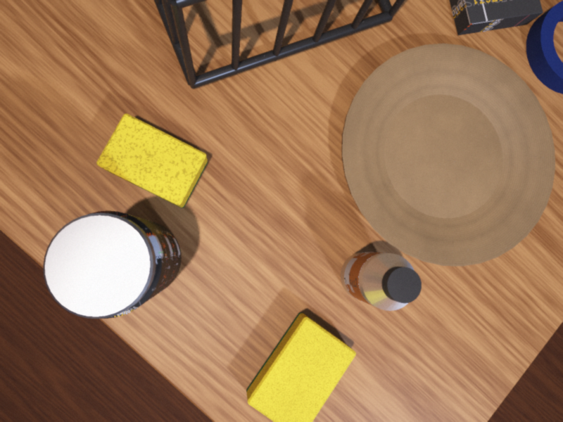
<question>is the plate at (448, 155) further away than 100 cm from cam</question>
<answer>No</answer>
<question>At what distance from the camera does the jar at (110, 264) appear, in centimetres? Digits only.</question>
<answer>27.8</answer>
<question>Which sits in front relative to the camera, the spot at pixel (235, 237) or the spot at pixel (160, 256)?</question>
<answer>spot at pixel (160, 256)</answer>
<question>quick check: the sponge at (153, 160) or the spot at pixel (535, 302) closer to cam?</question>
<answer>sponge at (153, 160)</answer>
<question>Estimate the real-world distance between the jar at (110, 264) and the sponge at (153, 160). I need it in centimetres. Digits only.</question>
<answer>14.9</answer>
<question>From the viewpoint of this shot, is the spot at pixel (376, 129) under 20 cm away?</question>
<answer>No</answer>
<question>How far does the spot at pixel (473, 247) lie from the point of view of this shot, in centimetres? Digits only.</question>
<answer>45.7</answer>
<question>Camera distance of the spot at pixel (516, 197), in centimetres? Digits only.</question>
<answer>47.3</answer>
